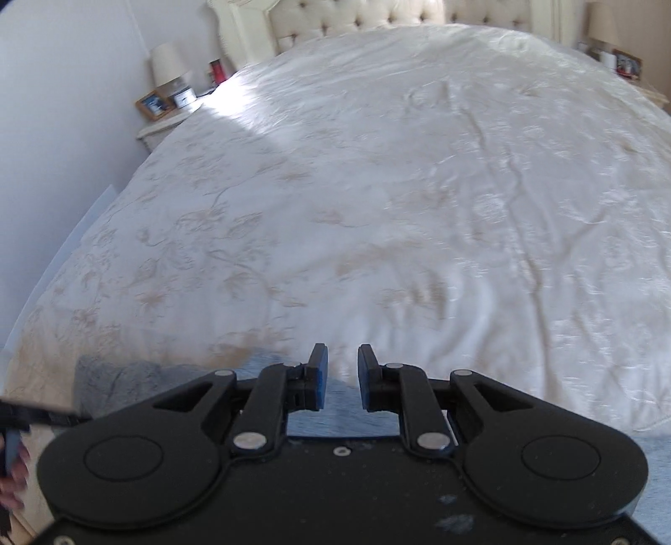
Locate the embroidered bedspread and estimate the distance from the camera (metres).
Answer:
(377, 209), 0.414 metres

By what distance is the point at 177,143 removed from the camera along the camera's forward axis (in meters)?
0.81

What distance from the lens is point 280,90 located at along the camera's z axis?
940 millimetres

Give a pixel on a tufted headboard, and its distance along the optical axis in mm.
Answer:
(357, 16), 1168 mm

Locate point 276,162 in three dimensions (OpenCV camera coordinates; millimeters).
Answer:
(-129, -221, 561)

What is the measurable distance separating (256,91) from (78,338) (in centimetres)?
104.1

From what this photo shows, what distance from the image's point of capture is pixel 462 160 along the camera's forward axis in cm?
46.1

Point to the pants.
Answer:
(117, 377)

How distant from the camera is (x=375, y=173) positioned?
18.60 inches

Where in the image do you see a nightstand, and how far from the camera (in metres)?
(167, 122), 1.350 metres

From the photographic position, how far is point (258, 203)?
0.48 m

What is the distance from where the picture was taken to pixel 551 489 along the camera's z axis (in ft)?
0.12

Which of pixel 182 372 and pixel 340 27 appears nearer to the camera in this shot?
pixel 182 372

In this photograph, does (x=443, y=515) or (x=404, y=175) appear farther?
(x=404, y=175)

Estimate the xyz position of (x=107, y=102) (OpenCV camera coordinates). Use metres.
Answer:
(-1.289, -0.960, 1.142)

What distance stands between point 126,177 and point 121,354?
5.037 ft

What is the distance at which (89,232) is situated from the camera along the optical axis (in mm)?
586

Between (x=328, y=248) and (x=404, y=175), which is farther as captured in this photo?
(x=404, y=175)

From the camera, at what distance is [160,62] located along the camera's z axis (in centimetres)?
126.4

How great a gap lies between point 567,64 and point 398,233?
1151 millimetres

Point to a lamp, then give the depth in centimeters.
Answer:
[167,67], 129.6 centimeters

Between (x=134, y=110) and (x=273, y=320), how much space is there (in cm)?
184.3
